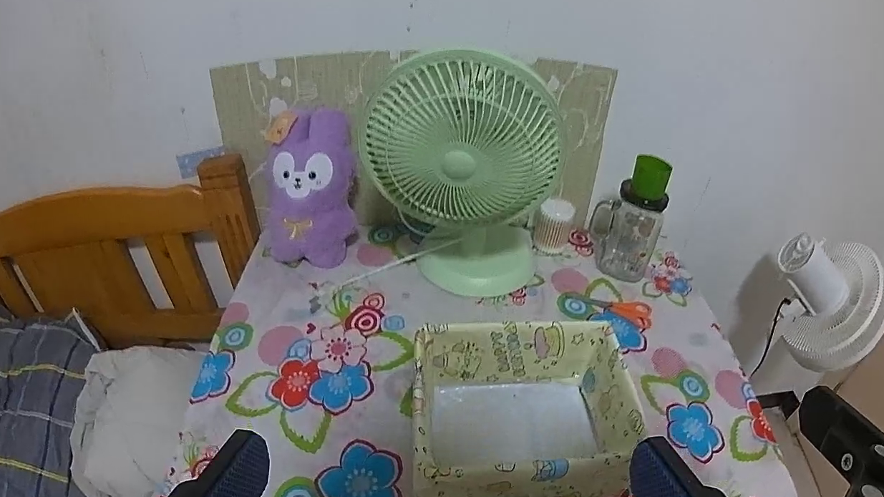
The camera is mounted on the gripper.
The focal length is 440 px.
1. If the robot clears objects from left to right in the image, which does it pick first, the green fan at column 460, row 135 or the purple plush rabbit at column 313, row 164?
the purple plush rabbit
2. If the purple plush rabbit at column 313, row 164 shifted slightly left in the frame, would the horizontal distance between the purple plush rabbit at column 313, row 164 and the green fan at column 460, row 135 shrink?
no
